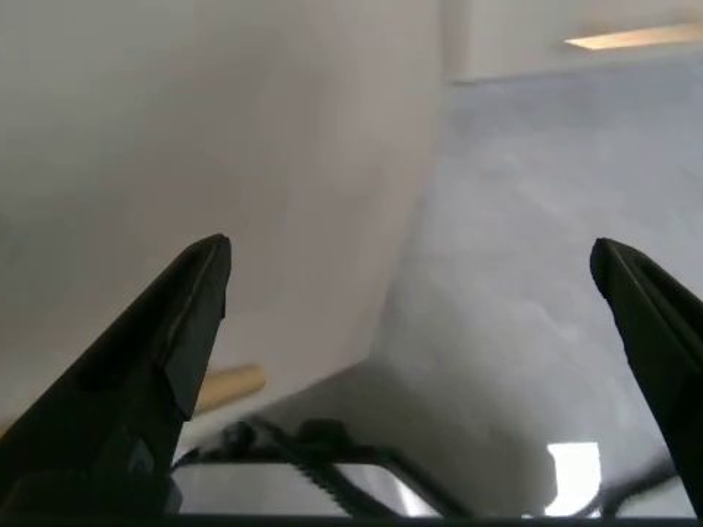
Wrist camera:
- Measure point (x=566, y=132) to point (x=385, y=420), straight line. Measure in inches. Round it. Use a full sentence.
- The straight-line distance between point (x=566, y=132) and point (x=385, y=420) is 20 in.
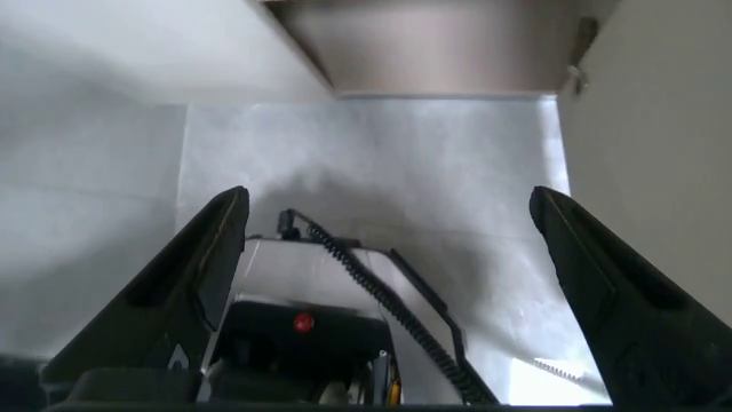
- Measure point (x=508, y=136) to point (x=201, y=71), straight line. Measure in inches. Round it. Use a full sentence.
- The straight-line distance between point (x=508, y=136) and point (x=201, y=71) is 22 in.
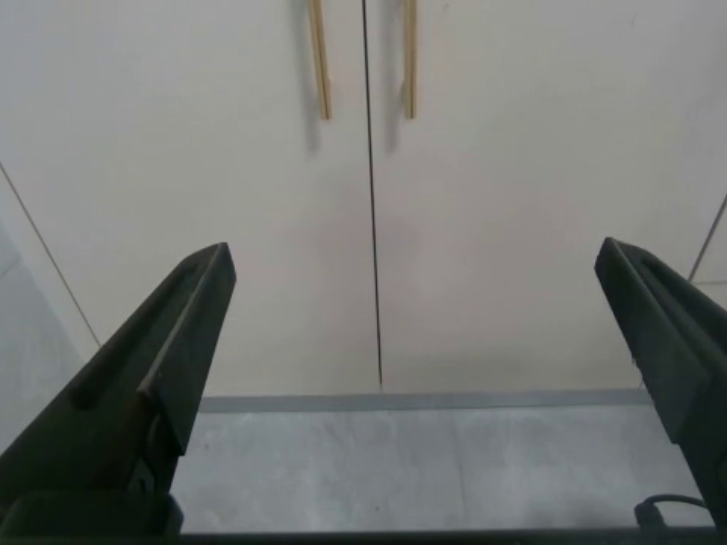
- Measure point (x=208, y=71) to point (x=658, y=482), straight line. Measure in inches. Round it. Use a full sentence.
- The straight-line distance between point (x=208, y=71) and point (x=658, y=482) is 33 in.
